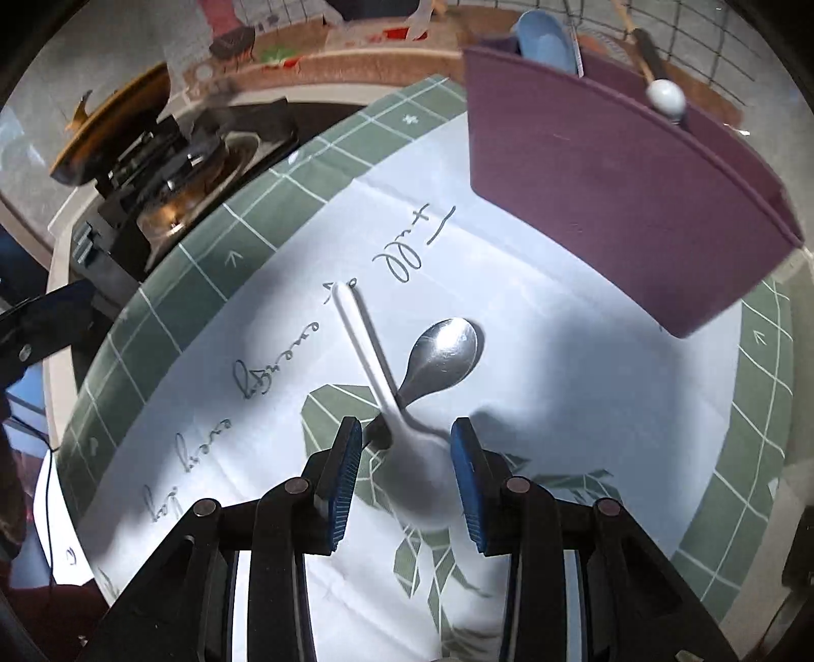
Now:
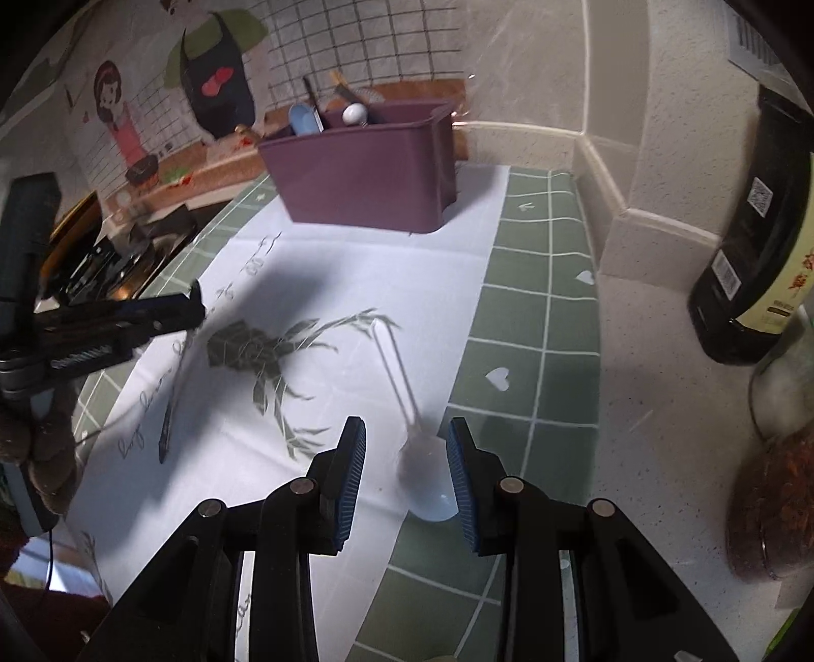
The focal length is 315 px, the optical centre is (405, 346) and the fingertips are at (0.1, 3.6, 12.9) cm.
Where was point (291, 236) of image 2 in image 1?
[473, 226]
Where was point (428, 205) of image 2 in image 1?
[704, 303]
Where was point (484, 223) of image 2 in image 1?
[727, 343]
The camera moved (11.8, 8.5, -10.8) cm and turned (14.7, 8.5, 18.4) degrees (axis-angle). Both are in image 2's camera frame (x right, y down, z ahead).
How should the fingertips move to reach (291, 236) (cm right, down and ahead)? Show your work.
In image 1: (473, 226)
Lens distortion: too large to triangulate
Estimated depth: about 30.4 cm
Right of the camera: about -12.2 cm
Down from the camera: about -11.6 cm
Offset = (right, down, depth) - fingertips = (-12.2, -11.6, 30.4) - (0.1, 3.6, 12.9) = (-12.3, -15.2, 17.5) cm
Would the fingertips close on that exact spot? no
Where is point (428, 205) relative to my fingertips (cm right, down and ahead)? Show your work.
In image 1: (704, 303)
Lens distortion: too large to triangulate
Estimated depth: about 24.5 cm
Right of the camera: about 1.9 cm
Down from the camera: about -11.8 cm
Offset = (right, down, depth) - fingertips = (1.9, -11.8, 24.5) - (0.1, 3.6, 12.9) = (1.8, -15.4, 11.6) cm
Would the fingertips close on that exact spot? no
